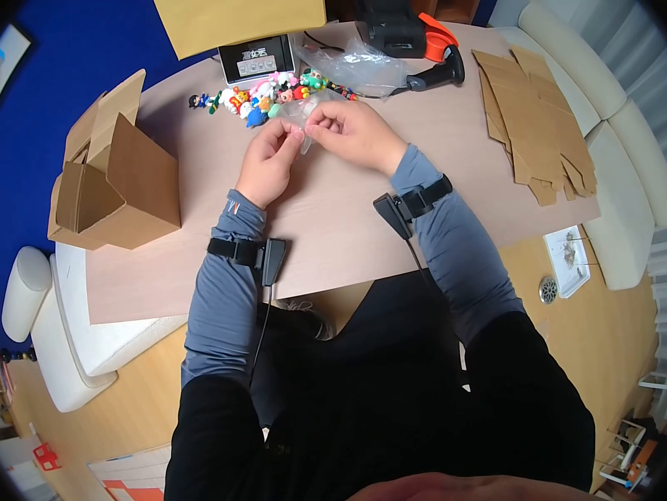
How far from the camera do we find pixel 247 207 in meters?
0.326

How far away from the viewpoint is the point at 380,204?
0.357 meters

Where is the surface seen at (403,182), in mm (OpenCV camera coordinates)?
(91, -88, 318)

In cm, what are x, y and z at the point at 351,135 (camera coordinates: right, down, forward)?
(2.3, -14.6, 30.2)

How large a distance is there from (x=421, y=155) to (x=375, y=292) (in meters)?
0.378

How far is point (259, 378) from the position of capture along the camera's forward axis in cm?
50.4

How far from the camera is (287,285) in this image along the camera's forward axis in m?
0.392

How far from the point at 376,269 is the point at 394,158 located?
17.0 cm

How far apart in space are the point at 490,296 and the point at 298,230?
30.1cm

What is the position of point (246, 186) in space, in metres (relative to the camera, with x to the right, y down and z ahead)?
(-0.116, -0.086, 0.322)

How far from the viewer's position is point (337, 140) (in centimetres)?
30.6

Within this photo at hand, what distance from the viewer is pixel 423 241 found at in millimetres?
341

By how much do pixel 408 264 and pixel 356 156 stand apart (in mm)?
185

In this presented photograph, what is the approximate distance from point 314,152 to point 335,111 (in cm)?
11.6

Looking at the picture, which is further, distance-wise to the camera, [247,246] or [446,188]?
[247,246]

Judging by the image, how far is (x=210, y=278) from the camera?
319 mm

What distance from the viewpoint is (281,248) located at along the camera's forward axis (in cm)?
36.1

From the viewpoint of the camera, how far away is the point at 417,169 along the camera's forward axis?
0.305 m

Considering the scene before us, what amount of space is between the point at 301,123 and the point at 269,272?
0.714 feet
